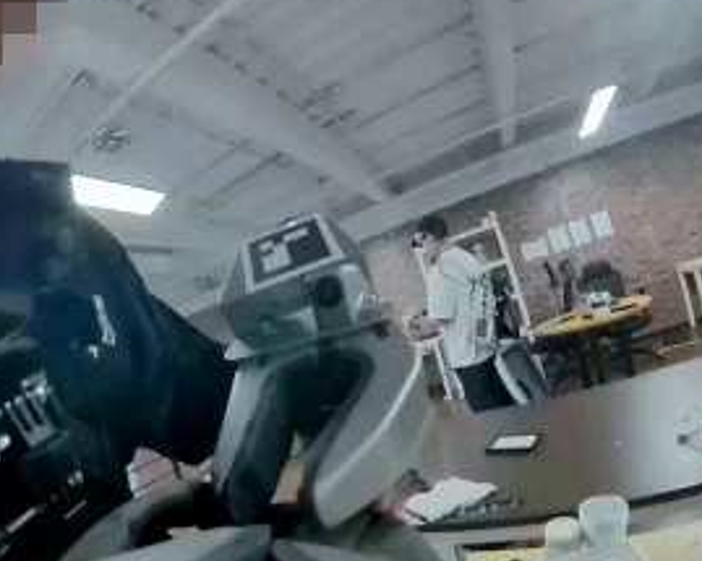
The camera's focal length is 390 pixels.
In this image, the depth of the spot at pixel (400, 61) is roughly 2.99 m.
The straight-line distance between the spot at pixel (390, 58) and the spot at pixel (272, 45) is 0.97 m.
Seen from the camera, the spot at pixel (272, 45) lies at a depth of 2.38 m.
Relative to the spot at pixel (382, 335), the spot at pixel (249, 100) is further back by 2.37 m.
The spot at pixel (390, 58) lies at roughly 2.92 m from the camera.
